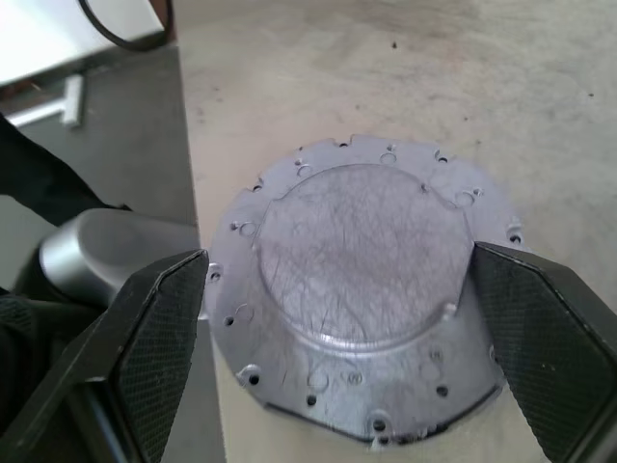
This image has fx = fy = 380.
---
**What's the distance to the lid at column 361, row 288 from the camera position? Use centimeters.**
Around 10 centimetres

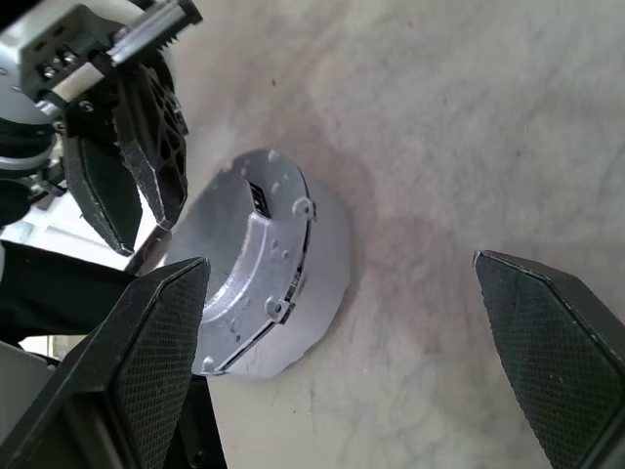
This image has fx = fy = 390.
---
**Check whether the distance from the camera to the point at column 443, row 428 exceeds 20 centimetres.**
No

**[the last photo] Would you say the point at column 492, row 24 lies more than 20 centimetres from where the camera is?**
No

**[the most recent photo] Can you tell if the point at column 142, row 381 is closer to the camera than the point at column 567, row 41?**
Yes

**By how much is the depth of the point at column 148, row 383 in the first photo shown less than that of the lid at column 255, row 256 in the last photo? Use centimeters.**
8 centimetres

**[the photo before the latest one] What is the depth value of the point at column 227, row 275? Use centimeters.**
Around 11 centimetres

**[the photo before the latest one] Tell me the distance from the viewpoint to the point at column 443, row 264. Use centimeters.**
Around 10 centimetres

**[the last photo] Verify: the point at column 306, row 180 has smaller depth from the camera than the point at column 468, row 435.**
No

